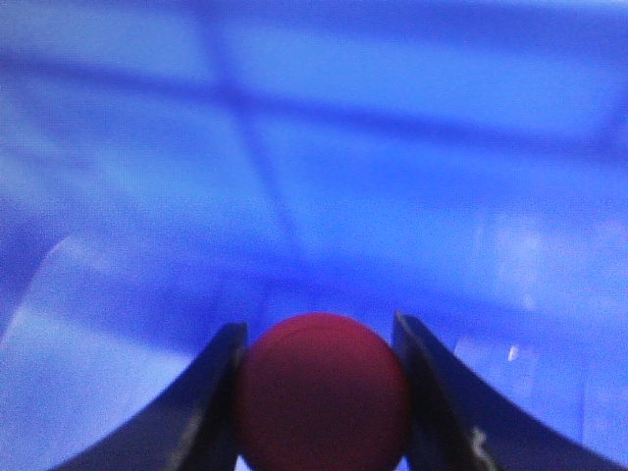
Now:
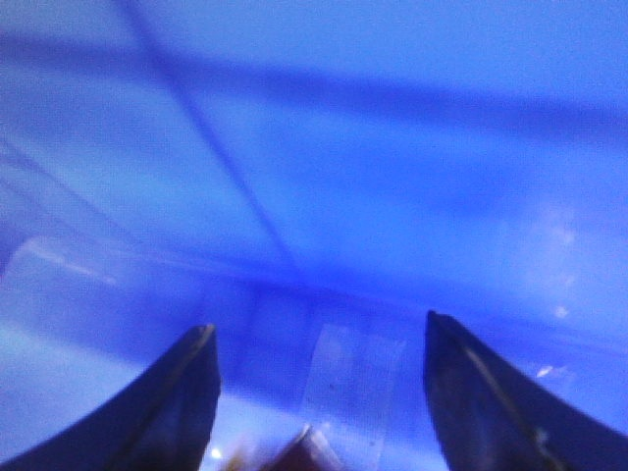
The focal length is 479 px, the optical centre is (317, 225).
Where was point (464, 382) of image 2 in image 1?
on the gripper
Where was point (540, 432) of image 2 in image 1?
on the gripper
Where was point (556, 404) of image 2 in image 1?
on the gripper
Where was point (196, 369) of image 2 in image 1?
on the gripper
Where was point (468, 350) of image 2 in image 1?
on the gripper
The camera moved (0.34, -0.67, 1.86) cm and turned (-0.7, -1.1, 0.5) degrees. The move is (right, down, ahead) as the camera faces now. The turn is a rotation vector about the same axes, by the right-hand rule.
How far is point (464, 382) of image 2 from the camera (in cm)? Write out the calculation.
In image 1: it moves with the camera, so can't triangulate
Depth by eye ≈ 9.2 cm
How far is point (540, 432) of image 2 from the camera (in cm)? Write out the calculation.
In image 1: it moves with the camera, so can't triangulate
Depth by eye ≈ 6.9 cm
